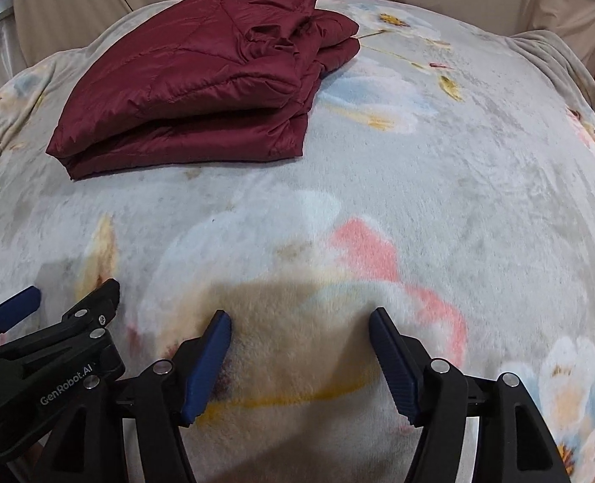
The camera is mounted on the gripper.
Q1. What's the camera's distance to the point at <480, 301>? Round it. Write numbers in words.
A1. Twelve centimetres

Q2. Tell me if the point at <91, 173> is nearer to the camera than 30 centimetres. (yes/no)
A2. Yes

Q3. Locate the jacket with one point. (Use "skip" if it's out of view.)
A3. <196, 91>

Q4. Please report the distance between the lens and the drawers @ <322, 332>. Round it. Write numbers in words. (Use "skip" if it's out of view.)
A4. skip

